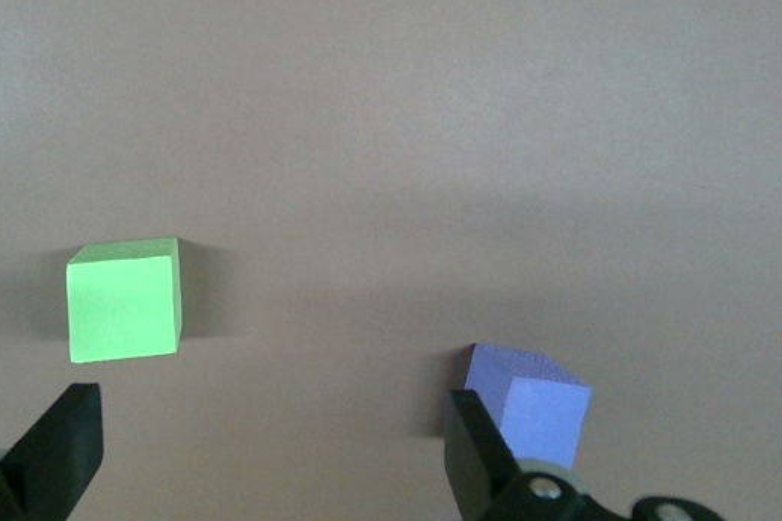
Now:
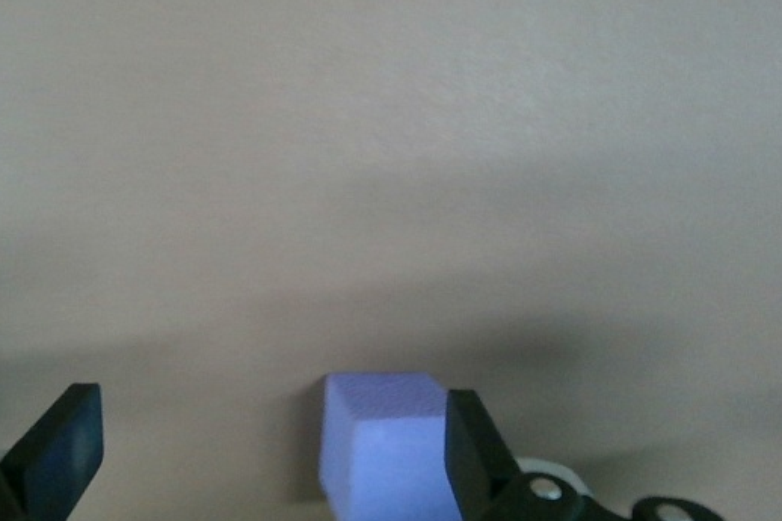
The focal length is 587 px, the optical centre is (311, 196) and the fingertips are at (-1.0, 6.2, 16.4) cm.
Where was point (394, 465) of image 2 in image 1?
[533, 412]
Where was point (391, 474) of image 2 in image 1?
[531, 418]
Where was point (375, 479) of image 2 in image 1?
[519, 420]
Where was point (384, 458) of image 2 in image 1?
[527, 406]
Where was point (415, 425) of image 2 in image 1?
[553, 386]
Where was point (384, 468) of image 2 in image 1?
[526, 413]
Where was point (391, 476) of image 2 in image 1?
[531, 419]
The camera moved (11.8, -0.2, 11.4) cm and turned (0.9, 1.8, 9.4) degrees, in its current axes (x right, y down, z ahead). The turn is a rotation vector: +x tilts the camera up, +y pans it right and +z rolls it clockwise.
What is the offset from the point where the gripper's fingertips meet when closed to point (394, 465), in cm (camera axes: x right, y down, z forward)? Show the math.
Same point in image 1: (533, 412)
Lens distortion: small
Without the rotation = (533, 412) rotated by (-0.9, -1.8, -9.4) degrees = (546, 382)
Parallax in x = 546 − 394 = 152 px
Pixels from centre = 546 − 311 = 235 px
Depth = (focal length × move right − pixels from centre × move ahead) / parallax = (587 × 11.8 − 235 × 11.4) / 152 = (6926.6 − 2679) / 152 = 4247.6 / 152 = 27.9 cm
Right of the camera = (x − centre x) × depth / focal length = (394 − 311) × 27.9 / 587 = 3.9 cm
Down from the camera = (y − centre y) × depth / focal length = (465 − 196) × 27.9 / 587 = 12.8 cm
From the fingertips = (right, down, depth) − fingertips = (3.9, 12.8, 27.9) − (-1.0, 6.2, 16.4) = (4.9, 6.6, 11.5) cm
Between the fingers? no
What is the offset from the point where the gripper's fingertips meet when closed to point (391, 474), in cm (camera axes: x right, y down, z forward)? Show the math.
Same point in image 1: (531, 418)
Lens distortion: small
Without the rotation = (531, 418) rotated by (-0.9, -1.8, -9.4) degrees = (545, 389)
Parallax in x = 545 − 391 = 154 px
Pixels from centre = 545 − 311 = 234 px
Depth = (focal length × move right − pixels from centre × move ahead) / parallax = (587 × 11.8 − 234 × 11.4) / 154 = (6926.6 − 2667.6) / 154 = 4259 / 154 = 27.7 cm
Right of the camera = (x − centre x) × depth / focal length = (391 − 311) × 27.7 / 587 = 3.8 cm
Down from the camera = (y − centre y) × depth / focal length = (474 − 196) × 27.7 / 587 = 13.1 cm
From the fingertips = (right, down, depth) − fingertips = (3.8, 13.1, 27.7) − (-1.0, 6.2, 16.4) = (4.8, 6.9, 11.3) cm
Between the fingers? no
